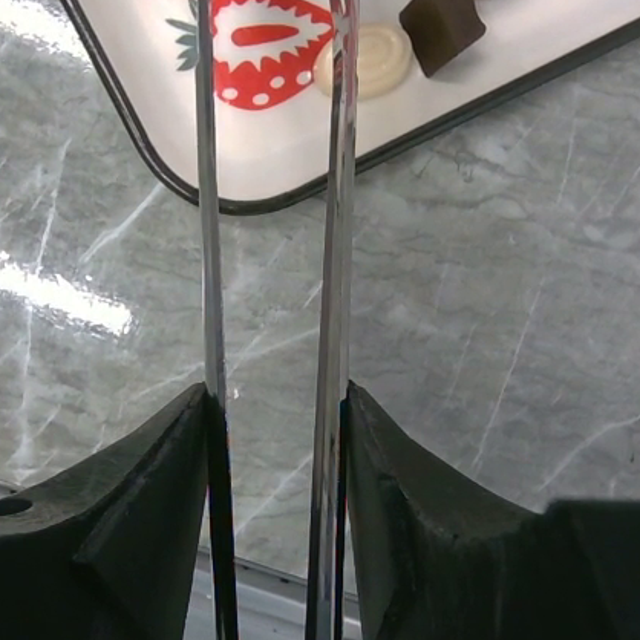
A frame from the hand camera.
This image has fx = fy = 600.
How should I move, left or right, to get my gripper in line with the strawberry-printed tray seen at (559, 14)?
I'm going with right.
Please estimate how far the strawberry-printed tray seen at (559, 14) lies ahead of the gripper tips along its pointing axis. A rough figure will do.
Approximately 17cm.
